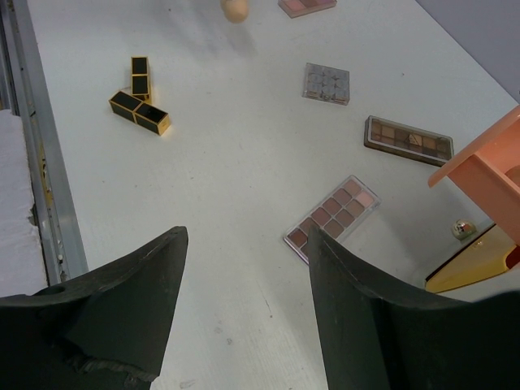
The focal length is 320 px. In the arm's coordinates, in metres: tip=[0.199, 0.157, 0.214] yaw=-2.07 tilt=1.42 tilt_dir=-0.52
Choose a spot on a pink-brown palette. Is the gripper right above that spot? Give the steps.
Pink-brown palette: at (333, 213)
Going straight down, the gripper lands at: (223, 314)
Error right in the picture ≈ 0.124 m
Error up in the picture ≈ 0.120 m
Picture right, in the arm's axes = (cos(yaw), sin(yaw)) = (cos(-2.07), sin(-2.07)) = (-0.479, -0.878)
Picture up, in the arm's axes = (-sin(yaw), cos(yaw)) = (0.878, -0.479)
Move = error right · picture right + error up · picture up = 0.124 · (-0.479, -0.878) + 0.120 · (0.878, -0.479) = (0.046, -0.166) m
Target = tip + move = (0.199, 0.157) + (0.046, -0.166) = (0.245, -0.009) m
Distance to move = √(0.046² + (-0.166)²) = 0.172 m
Lined up (within 0.02 m)? 0.172 ≥ 0.02, so no
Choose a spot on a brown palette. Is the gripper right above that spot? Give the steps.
Brown palette: at (409, 140)
Going straight down, the gripper lands at: (223, 314)
Error right in the picture ≈ 0.249 m
Error up in the picture ≈ 0.245 m
Picture right, in the arm's axes = (cos(yaw), sin(yaw)) = (cos(-2.07), sin(-2.07)) = (-0.479, -0.878)
Picture up, in the arm's axes = (-sin(yaw), cos(yaw)) = (0.878, -0.479)
Move = error right · picture right + error up · picture up = 0.249 · (-0.479, -0.878) + 0.245 · (0.878, -0.479) = (0.096, -0.336) m
Target = tip + move = (0.199, 0.157) + (0.096, -0.336) = (0.295, -0.179) m
Distance to move = √(0.096² + (-0.336)²) = 0.349 m
Lined up (within 0.02 m)? 0.349 ≥ 0.02, so no
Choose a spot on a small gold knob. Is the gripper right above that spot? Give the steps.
Small gold knob: at (462, 229)
Going straight down, the gripper lands at: (223, 314)
Error right in the picture ≈ 0.242 m
Error up in the picture ≈ 0.081 m
Picture right, in the arm's axes = (cos(yaw), sin(yaw)) = (cos(-2.07), sin(-2.07)) = (-0.479, -0.878)
Picture up, in the arm's axes = (-sin(yaw), cos(yaw)) = (0.878, -0.479)
Move = error right · picture right + error up · picture up = 0.242 · (-0.479, -0.878) + 0.081 · (0.878, -0.479) = (-0.045, -0.251) m
Target = tip + move = (0.199, 0.157) + (-0.045, -0.251) = (0.154, -0.094) m
Distance to move = √((-0.045)² + (-0.251)²) = 0.255 m
Lined up (within 0.02 m)? 0.255 ≥ 0.02, so no
